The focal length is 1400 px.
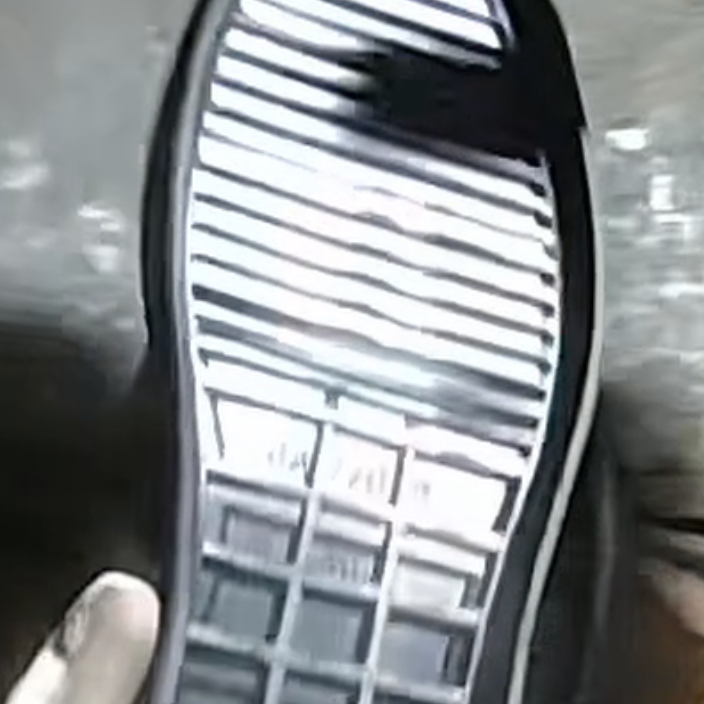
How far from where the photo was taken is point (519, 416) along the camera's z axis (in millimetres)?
308

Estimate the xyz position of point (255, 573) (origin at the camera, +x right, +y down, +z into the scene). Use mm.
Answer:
(-20, 45, 282)

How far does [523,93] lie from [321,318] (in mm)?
71

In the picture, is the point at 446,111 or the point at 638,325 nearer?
the point at 446,111

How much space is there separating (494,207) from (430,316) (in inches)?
1.17

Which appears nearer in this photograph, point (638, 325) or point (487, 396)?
point (487, 396)

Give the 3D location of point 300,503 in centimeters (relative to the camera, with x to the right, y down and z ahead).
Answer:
(-1.1, 3.1, 28.8)

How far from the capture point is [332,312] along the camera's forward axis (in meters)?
0.304

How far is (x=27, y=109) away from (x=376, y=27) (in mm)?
254

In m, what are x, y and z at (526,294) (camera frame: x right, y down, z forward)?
(0.039, -0.012, 0.317)

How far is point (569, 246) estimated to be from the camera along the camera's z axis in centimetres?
31.4

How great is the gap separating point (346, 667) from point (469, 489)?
0.047m

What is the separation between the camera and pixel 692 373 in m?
0.494

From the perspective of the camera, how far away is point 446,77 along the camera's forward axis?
32.4cm

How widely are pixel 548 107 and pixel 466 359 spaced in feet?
0.194

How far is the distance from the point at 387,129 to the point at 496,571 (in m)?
0.101

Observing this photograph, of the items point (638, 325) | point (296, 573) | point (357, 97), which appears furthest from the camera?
point (638, 325)

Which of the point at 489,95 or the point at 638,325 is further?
the point at 638,325

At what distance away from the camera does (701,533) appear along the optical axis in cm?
50.3

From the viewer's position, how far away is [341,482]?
0.292m

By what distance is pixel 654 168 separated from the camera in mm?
538

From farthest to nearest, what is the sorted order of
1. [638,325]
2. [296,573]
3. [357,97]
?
1. [638,325]
2. [357,97]
3. [296,573]

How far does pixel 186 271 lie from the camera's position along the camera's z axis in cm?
29.0
